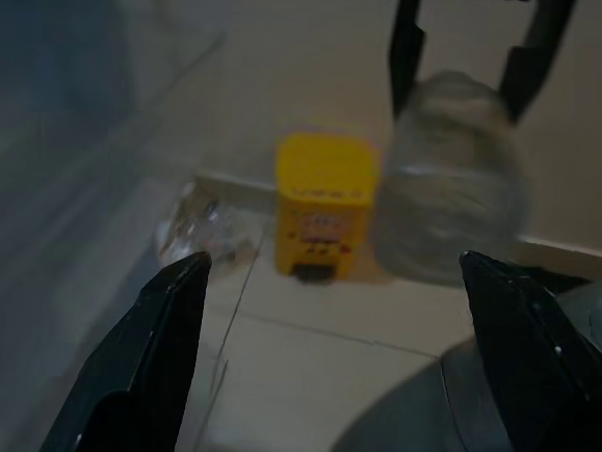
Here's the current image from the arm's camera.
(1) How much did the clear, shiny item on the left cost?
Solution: I can't tell its price from a photo.
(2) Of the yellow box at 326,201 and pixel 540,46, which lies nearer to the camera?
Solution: Pixel 540,46
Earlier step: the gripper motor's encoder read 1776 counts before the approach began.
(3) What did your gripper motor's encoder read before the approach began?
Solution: 1776 counts
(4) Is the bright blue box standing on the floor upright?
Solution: The box standing on the floor is yellow, not blue.
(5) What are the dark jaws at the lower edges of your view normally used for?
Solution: Gripping and holding objects
